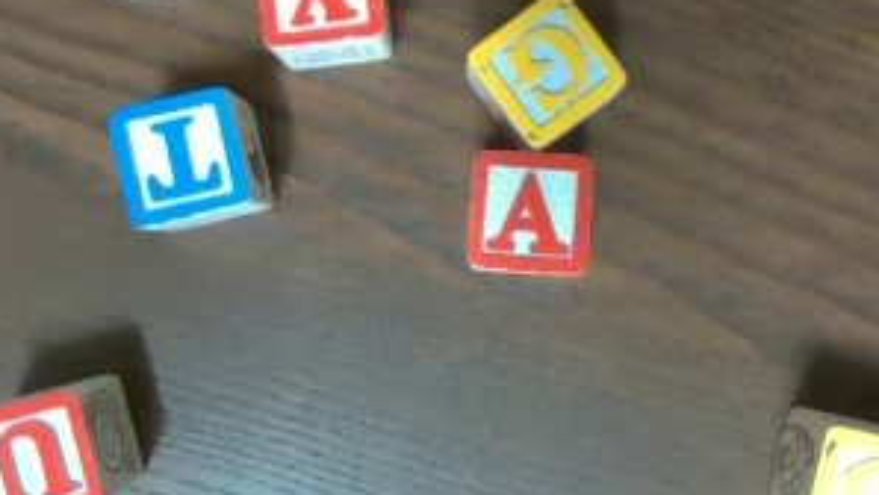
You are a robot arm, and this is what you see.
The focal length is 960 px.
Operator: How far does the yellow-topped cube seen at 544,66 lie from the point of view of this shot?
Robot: 24.1 centimeters.
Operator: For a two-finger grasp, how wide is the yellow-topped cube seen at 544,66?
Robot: 3.3 centimeters.
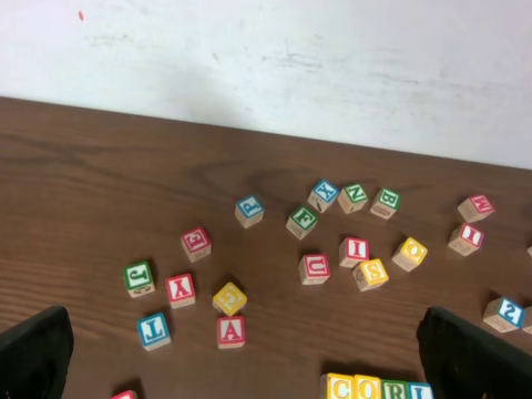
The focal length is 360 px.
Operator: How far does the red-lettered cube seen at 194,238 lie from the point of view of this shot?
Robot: 46.3 centimeters.
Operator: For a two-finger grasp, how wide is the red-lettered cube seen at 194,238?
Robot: 3.5 centimeters.
